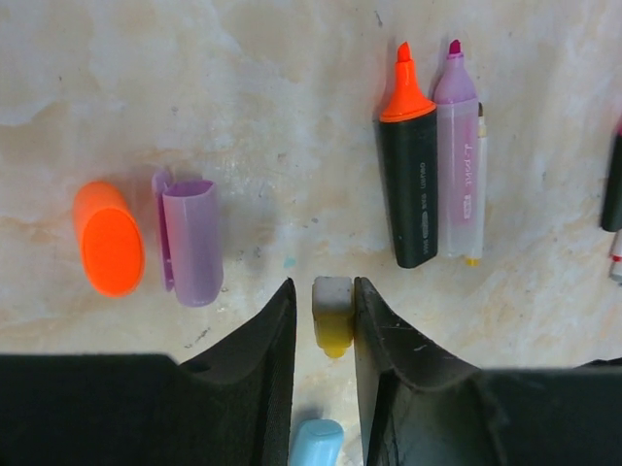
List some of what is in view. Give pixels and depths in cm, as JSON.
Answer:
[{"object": "table", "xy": [35, 87], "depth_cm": 11.9}, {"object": "small yellow cap", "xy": [333, 328], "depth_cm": 12.9}, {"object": "purple highlighter", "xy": [458, 165], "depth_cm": 19.4}, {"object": "purple cap", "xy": [192, 241], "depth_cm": 13.3}, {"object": "orange cap", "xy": [108, 238], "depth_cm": 11.3}, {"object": "thin white pen", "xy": [479, 184], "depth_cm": 20.8}]

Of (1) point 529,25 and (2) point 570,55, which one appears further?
(2) point 570,55

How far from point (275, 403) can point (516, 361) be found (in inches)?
11.08

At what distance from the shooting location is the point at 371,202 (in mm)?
192

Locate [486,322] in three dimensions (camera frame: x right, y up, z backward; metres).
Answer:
(0.116, -0.059, -0.272)

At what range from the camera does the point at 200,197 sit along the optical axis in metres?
0.130

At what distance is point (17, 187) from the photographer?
0.124 m

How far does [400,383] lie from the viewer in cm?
6.1

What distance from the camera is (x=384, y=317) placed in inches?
4.03

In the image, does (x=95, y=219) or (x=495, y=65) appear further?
(x=495, y=65)

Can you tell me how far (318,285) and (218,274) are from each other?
0.125ft

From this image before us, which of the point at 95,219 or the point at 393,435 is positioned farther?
the point at 95,219

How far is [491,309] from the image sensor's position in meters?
0.270

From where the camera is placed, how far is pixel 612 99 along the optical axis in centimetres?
27.0

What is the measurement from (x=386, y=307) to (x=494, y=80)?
0.510ft

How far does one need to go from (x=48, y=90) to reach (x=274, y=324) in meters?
0.093

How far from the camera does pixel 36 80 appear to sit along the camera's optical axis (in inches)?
4.67

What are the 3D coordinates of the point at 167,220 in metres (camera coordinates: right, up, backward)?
(-0.044, 0.004, -0.131)
